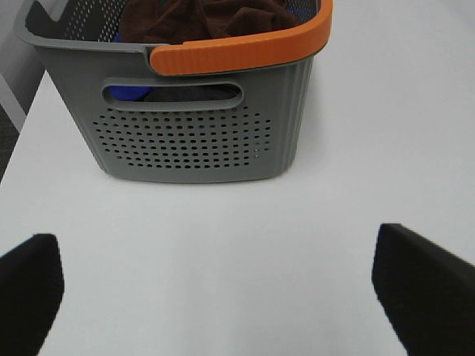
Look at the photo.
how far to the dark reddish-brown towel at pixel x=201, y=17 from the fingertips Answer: 40.1 cm
